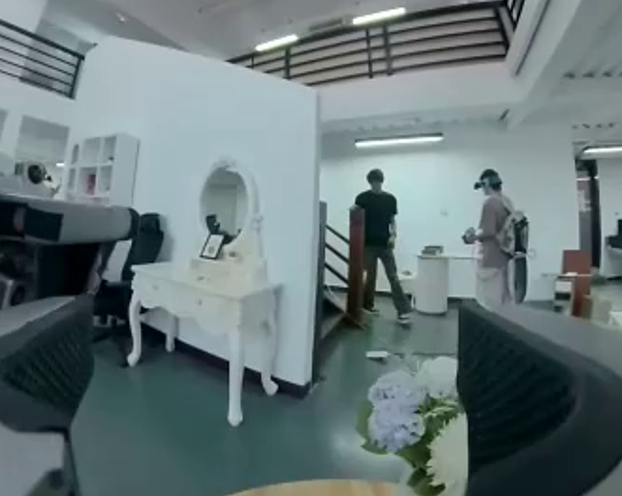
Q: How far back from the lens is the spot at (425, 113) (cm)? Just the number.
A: 326.9
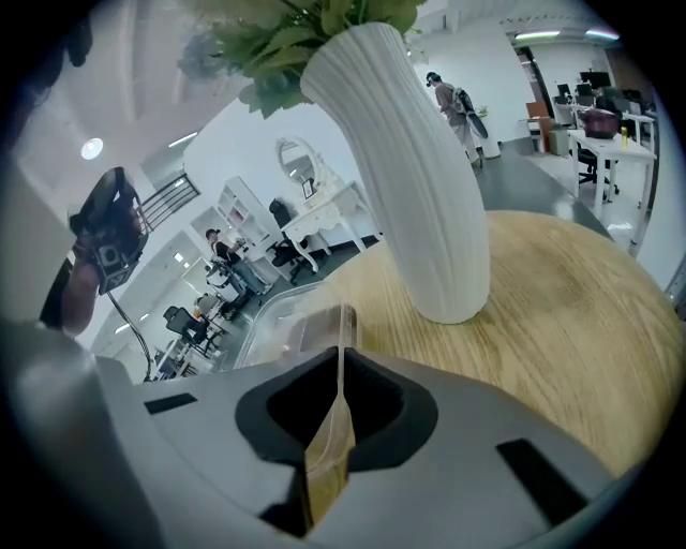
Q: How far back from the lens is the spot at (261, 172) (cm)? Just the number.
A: 211.1
